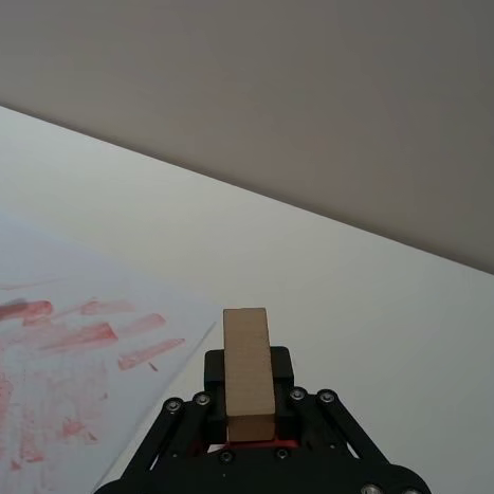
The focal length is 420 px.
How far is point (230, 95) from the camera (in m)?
0.370
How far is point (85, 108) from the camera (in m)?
0.464
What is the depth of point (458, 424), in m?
0.241
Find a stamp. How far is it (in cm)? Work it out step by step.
Location: (248, 372)
Edge pixels: (246, 308), (251, 440)
Size in pixels = sqrt((251 - 246)^2 + (440 - 308)^2) = 132 px
True size ≈ 4.8 cm
Distance from the camera = focal length * true size / size in pixels = 420 * 4.8 / 132 = 15.3 cm
